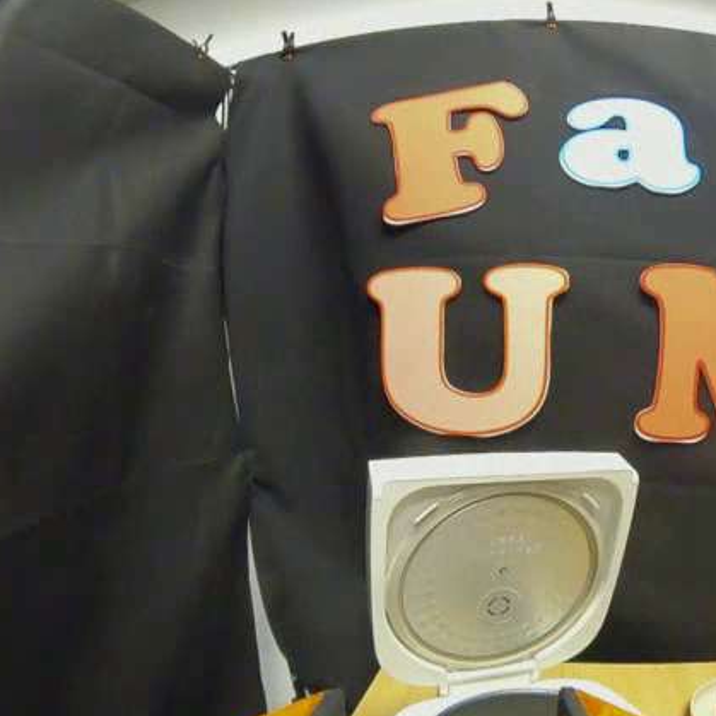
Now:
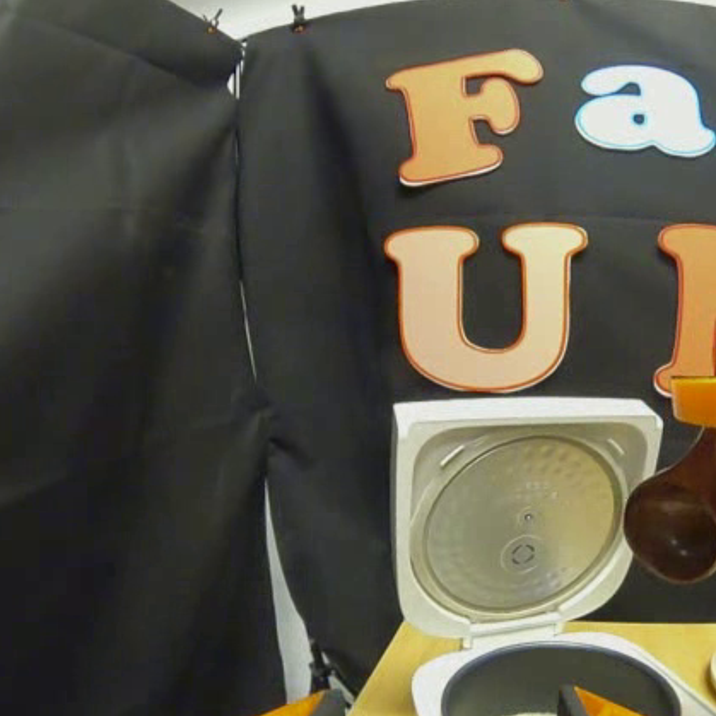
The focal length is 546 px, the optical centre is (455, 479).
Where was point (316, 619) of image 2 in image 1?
[299, 656]
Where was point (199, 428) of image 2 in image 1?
[181, 467]
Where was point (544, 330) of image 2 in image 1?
[525, 374]
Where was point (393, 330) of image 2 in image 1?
[375, 373]
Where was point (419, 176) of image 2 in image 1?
[403, 215]
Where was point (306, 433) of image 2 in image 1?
[288, 474]
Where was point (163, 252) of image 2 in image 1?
[147, 289]
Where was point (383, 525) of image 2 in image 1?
[362, 572]
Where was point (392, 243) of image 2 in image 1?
[375, 284]
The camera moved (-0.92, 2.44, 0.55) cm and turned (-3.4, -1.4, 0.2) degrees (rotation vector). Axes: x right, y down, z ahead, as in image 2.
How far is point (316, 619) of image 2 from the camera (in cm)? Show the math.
Same point in image 1: (299, 656)
Lens distortion: too large to triangulate
Depth by eye ≈ 106.3 cm
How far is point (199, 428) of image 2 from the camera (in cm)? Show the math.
Same point in image 1: (181, 467)
Lens distortion: too large to triangulate
Depth by eye ≈ 77.5 cm
